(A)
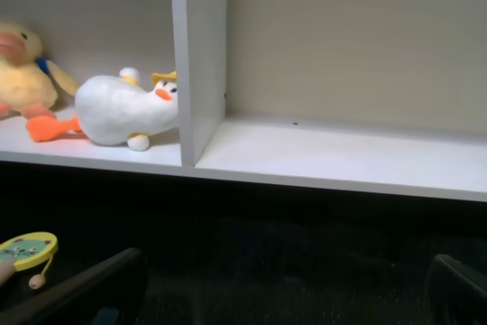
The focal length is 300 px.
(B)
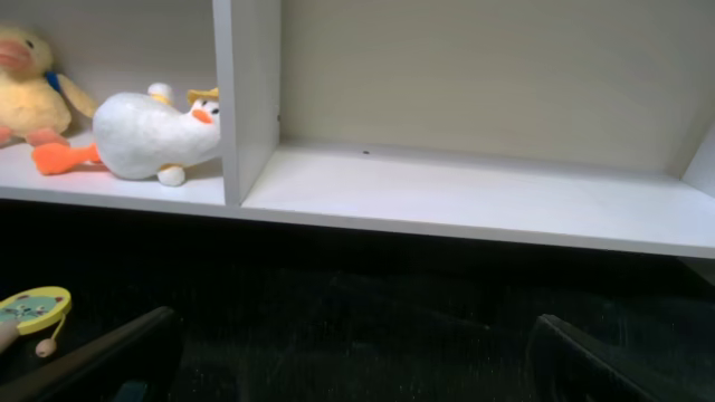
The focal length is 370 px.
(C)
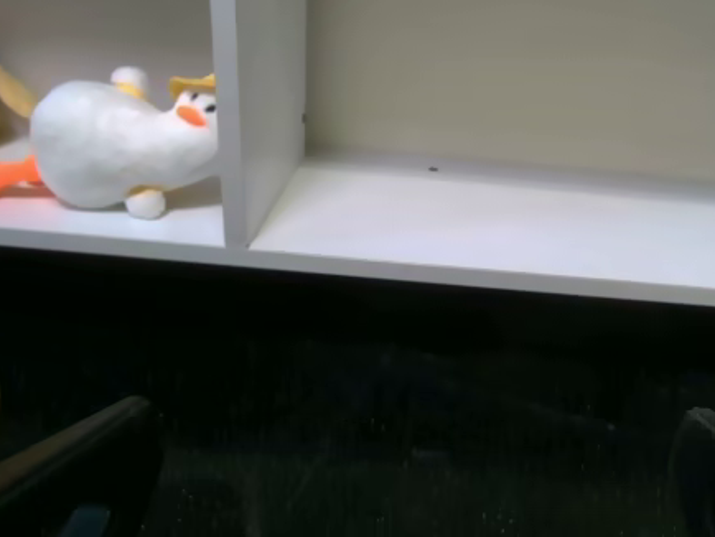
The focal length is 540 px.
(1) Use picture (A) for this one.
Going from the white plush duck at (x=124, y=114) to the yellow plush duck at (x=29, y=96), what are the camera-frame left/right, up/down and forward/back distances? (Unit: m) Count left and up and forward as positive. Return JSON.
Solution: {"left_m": 0.151, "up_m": 0.033, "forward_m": 0.059}
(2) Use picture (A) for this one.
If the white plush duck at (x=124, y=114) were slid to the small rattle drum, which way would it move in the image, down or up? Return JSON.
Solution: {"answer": "down"}
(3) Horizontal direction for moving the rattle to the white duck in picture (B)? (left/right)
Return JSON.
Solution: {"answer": "right"}
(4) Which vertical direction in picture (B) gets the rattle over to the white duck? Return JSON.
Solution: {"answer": "up"}
